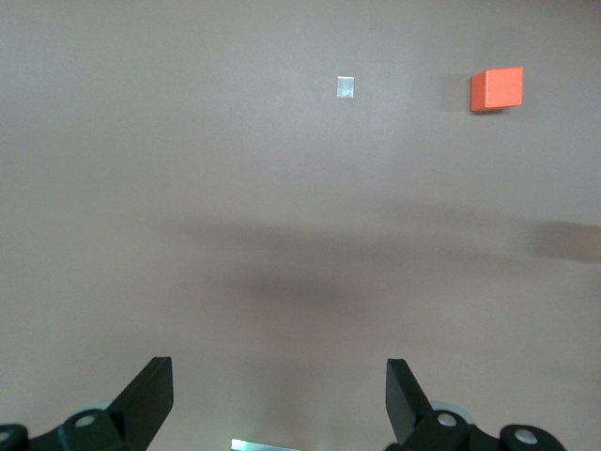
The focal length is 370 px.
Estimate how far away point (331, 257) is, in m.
0.602
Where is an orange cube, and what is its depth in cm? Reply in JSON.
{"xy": [498, 88], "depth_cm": 49.2}
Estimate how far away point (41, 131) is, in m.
0.578
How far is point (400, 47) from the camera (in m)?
0.531
